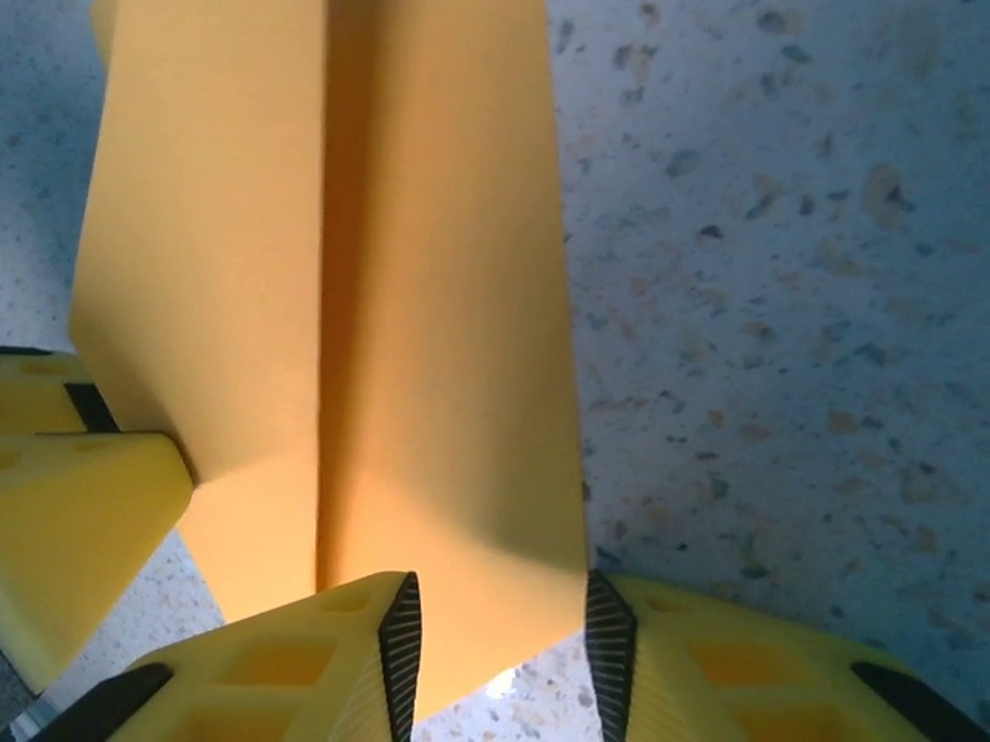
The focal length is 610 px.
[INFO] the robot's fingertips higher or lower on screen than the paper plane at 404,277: Lower
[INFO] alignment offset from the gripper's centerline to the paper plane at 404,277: Left 0.016 m, then up 0.045 m
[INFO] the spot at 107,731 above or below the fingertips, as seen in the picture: Below
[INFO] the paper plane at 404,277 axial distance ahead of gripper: 0.023 m
